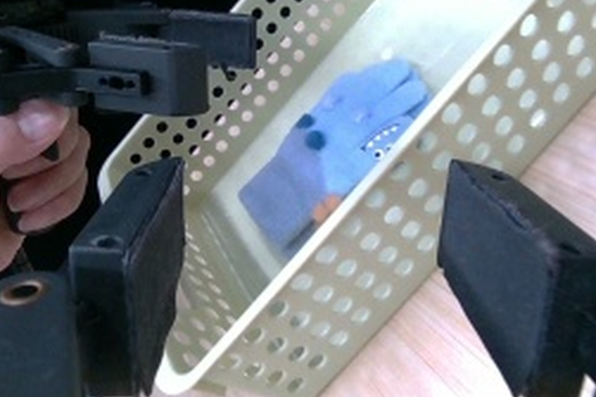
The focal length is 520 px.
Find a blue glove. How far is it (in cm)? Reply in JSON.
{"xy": [338, 139], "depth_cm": 30.7}
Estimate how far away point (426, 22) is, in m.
0.346
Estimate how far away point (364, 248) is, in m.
0.218
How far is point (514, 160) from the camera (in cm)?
23.6
